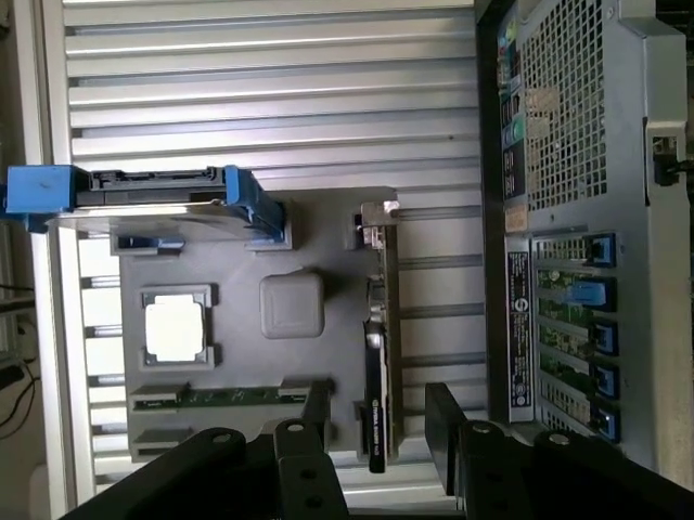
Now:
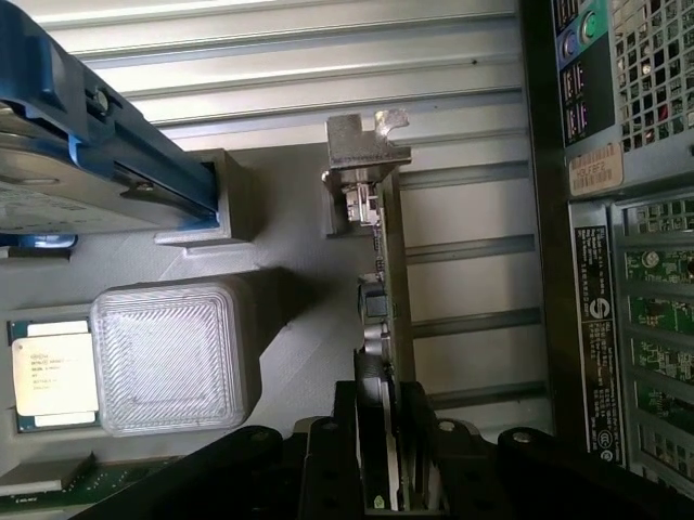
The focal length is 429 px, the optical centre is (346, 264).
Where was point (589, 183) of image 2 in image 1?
[513, 226]
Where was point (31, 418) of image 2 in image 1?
[155, 356]
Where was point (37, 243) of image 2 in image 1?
[160, 244]
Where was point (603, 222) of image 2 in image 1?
[526, 249]
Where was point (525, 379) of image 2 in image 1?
[473, 350]
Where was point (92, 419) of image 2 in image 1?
[193, 359]
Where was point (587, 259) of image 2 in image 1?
[514, 272]
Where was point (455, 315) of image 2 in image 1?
[429, 305]
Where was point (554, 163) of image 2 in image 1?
[498, 209]
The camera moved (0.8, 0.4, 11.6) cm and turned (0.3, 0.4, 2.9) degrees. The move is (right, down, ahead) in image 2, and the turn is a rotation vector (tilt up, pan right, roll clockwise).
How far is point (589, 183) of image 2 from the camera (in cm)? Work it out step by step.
In image 1: (513, 226)
Lens distortion: small
Corrected for the turn = (513, 226) rotated by (-0.3, -0.4, -2.9) degrees = (507, 220)
Disparity in x = 507 - 589 = -82 px
Pixels from centre = 507 - 346 = 161 px
Depth = (focal length * move right - pixels from centre * move ahead) / disparity = (429 * 0.8 - 161 * 11.6) / (-82) = (343.2 - 1867.6) / (-82) = -1524.4 / (-82) = 18.6 cm
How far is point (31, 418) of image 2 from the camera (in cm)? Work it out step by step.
In image 1: (155, 356)
Lens distortion: small
Corrected for the turn = (155, 356) rotated by (-0.3, -0.4, -2.9) degrees = (156, 368)
Disparity in x = 156 - 31 = 125 px
Pixels from centre = 156 - 346 = -190 px
Depth = (focal length * move right - pixels from centre * move ahead) / disparity = (429 * 0.8 - (-190) * 11.6) / 125 = (343.2 - (-2204)) / 125 = 2547.2 / 125 = 20.4 cm
